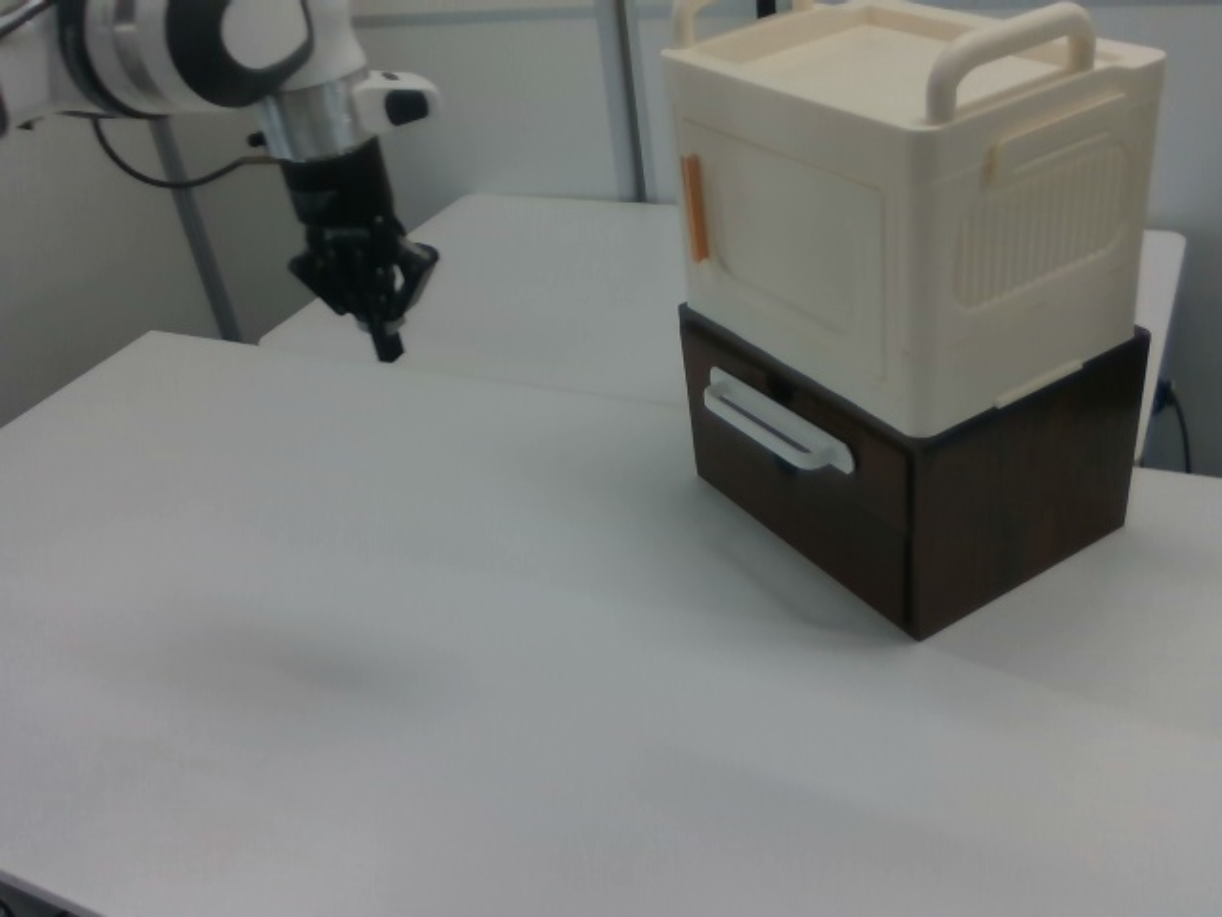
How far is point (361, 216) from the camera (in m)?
0.861
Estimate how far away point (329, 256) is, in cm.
90.0
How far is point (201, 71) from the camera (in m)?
0.711
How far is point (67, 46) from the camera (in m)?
0.738
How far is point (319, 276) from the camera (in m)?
0.929
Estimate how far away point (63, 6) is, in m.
0.736
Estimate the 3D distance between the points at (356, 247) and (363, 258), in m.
0.010
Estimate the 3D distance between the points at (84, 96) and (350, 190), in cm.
18.3
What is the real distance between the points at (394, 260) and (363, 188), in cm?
6.7
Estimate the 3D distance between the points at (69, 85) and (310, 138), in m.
0.155
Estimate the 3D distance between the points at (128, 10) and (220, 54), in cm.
6.1
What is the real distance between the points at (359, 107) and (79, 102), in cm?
18.3
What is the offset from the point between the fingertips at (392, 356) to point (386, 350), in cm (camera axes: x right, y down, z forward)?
-0.2, -0.3, -1.5
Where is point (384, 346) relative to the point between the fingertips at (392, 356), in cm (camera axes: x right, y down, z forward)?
-0.3, -0.6, -1.7
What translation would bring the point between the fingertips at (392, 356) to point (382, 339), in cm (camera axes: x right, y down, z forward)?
-0.4, -1.2, -2.1
